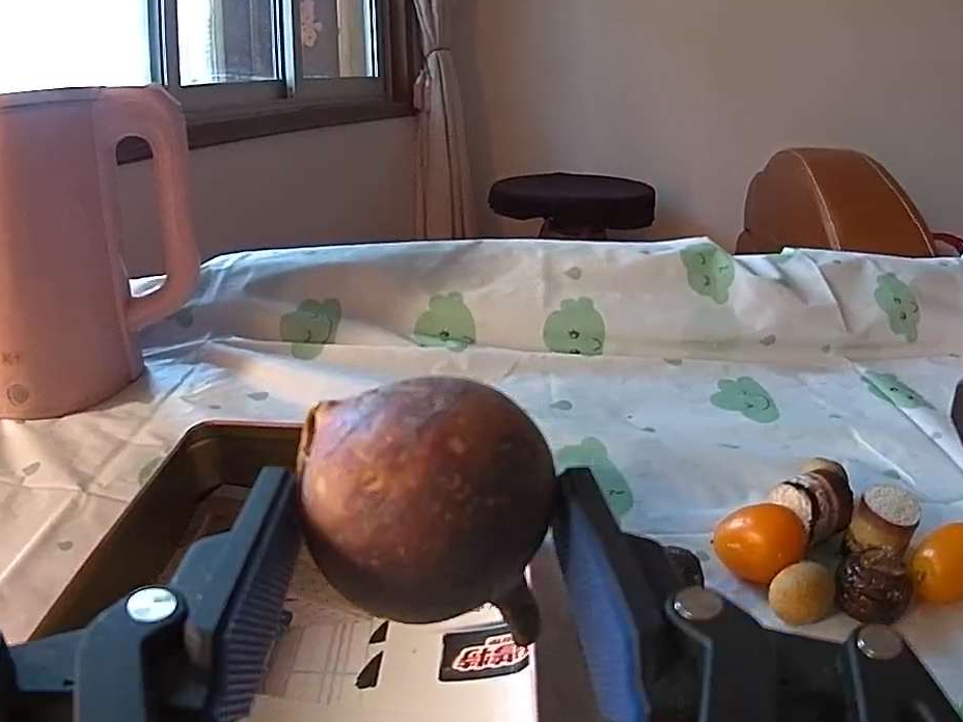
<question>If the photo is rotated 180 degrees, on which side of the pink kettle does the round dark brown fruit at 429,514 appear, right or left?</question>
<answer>Left</answer>
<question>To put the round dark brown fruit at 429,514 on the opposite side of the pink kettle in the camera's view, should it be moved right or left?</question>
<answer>Left</answer>
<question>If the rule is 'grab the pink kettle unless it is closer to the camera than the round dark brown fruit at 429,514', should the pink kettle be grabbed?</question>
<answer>Yes</answer>
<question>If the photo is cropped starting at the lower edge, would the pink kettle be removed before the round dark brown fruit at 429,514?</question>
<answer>No</answer>
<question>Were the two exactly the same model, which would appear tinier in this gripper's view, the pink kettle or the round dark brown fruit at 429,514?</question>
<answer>The pink kettle</answer>
